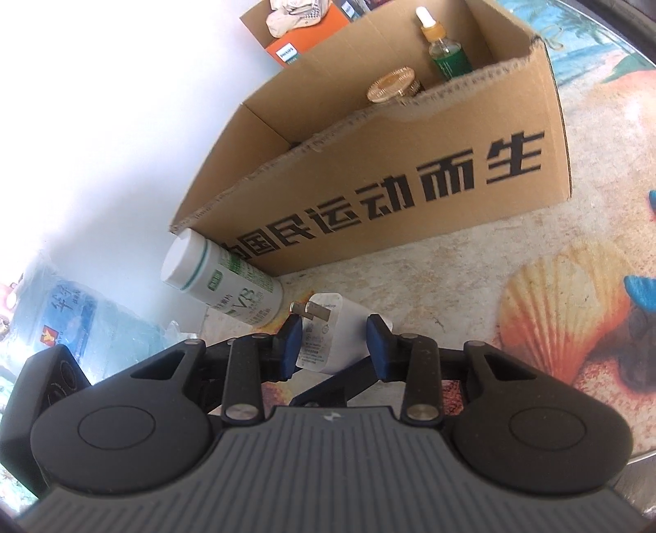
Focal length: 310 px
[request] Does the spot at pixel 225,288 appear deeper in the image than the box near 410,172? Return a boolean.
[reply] True
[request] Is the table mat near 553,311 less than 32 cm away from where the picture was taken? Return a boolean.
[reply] True
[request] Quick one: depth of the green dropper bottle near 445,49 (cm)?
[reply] 22.1 cm
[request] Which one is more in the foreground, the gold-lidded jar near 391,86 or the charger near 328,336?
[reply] The charger
